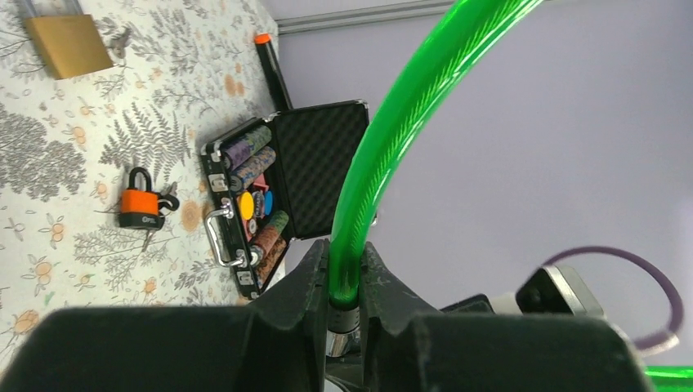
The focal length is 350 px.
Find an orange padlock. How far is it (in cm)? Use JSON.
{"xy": [138, 216], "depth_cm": 38.6}
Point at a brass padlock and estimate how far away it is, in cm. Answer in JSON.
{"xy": [70, 48], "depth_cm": 32.1}
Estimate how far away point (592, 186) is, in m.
0.789
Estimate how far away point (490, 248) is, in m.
0.829
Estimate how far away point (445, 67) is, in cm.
8.3
